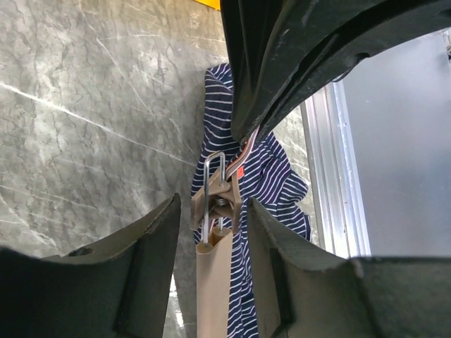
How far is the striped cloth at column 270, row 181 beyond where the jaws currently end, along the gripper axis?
4.7 inches
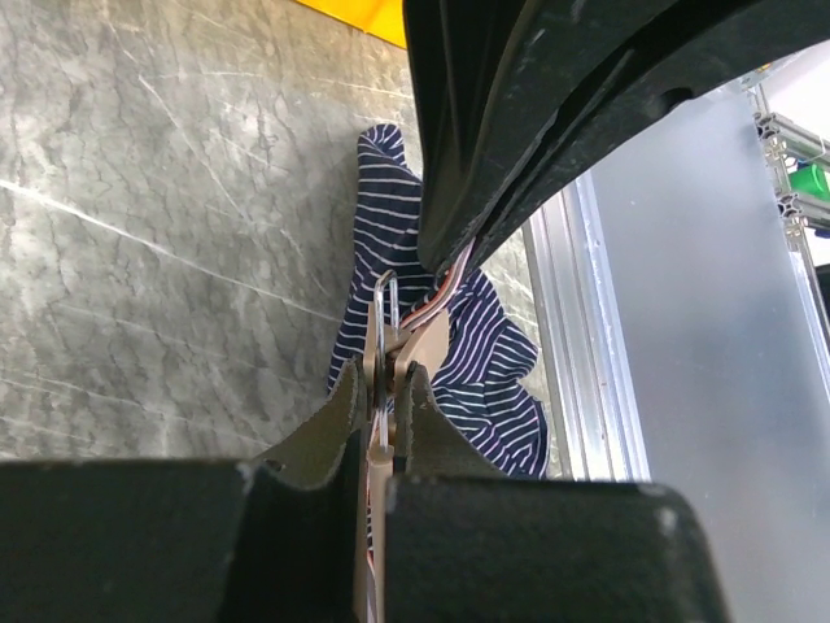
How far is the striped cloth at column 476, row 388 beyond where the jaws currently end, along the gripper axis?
3.6 inches
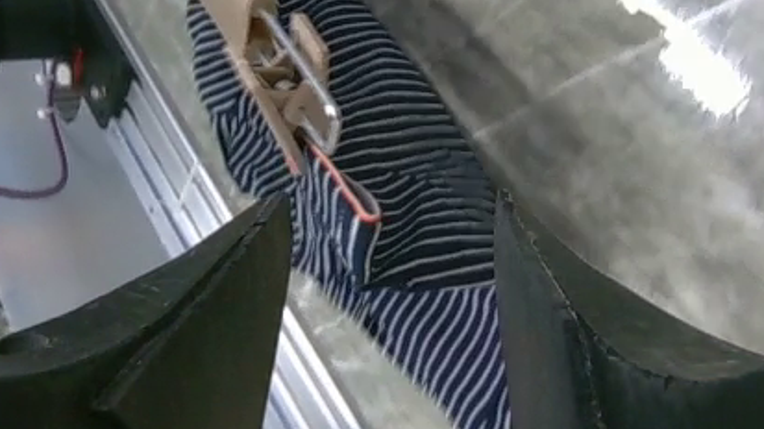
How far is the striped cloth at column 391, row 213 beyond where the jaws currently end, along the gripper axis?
2.7 inches
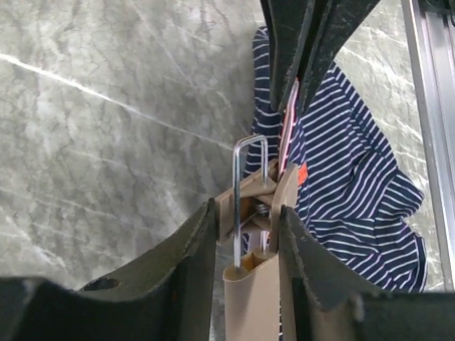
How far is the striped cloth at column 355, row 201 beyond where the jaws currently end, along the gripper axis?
3.9 inches
